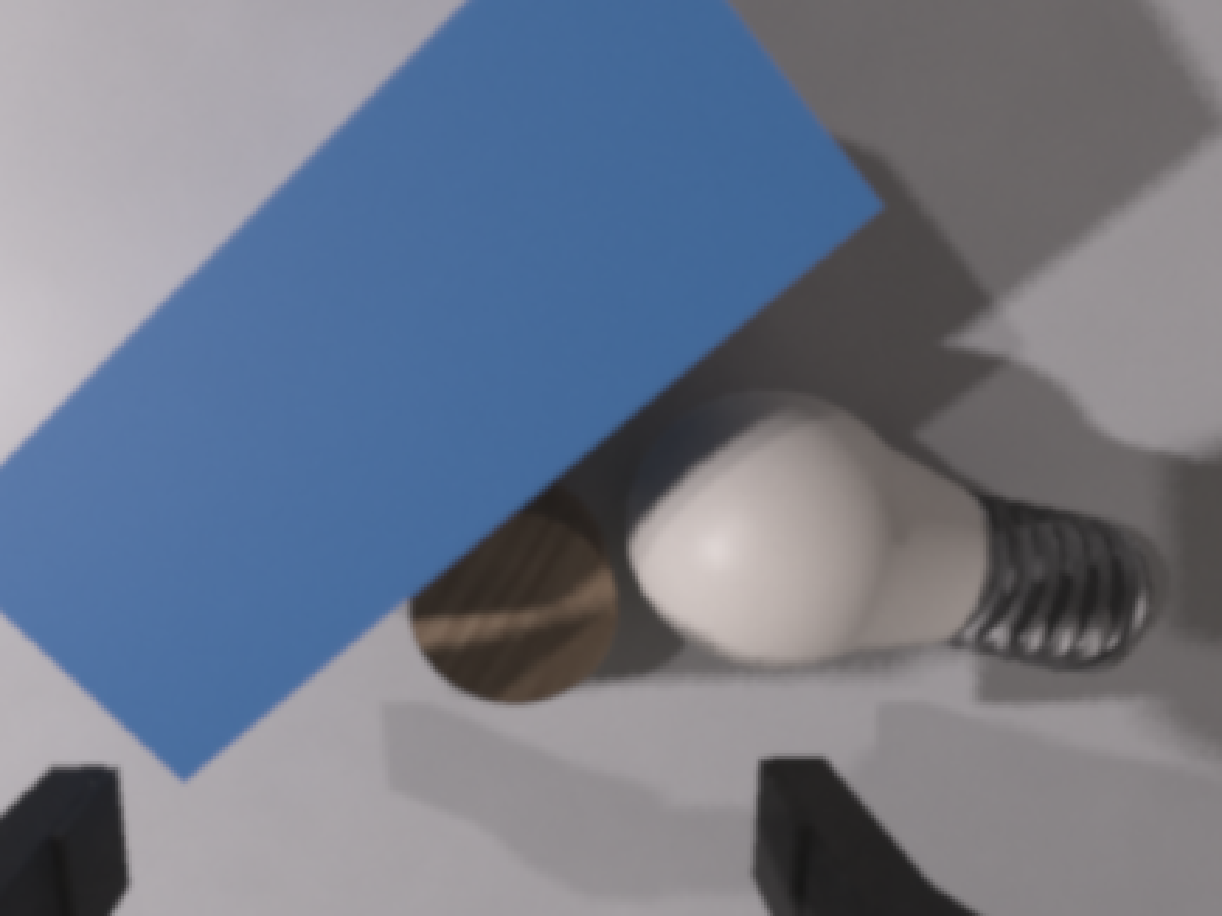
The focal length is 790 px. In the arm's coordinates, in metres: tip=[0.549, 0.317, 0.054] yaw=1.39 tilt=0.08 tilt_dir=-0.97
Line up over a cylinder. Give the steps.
Cylinder: pixel (521, 605)
Going straight down, the gripper lands at: (468, 664)
Error right in the image: about 0.011 m
Error up in the image: about 0.024 m
Image right, in the arm's axes = (cos(yaw), sin(yaw)) = (cos(1.39), sin(1.39)) = (0.180, 0.984)
Image up, in the arm's axes = (-sin(yaw), cos(yaw)) = (-0.984, 0.180)
Move = error right * image right + error up * image up = 0.011 * (0.180, 0.984) + 0.024 * (-0.984, 0.180) = (-0.022, 0.015) m
New position = tip + move = (0.549, 0.317) + (-0.022, 0.015) = (0.527, 0.332) m
Distance to move = sqrt((-0.022)^2 + 0.015^2) = 0.027 m
Lined up to begin with (within 0.02 m)? 0.027 >= 0.02, so no
